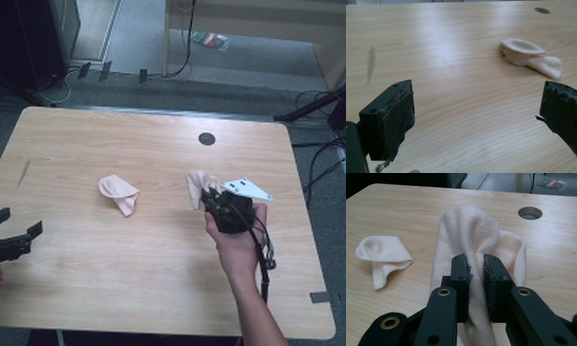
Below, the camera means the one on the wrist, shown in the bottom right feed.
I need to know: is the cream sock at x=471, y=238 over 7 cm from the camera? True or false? True
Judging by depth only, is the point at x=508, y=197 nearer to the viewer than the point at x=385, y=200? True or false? True
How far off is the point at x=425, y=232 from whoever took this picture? About 33.7 cm
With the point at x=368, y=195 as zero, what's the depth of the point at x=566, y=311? About -30.4 cm
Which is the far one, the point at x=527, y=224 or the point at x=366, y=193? The point at x=366, y=193
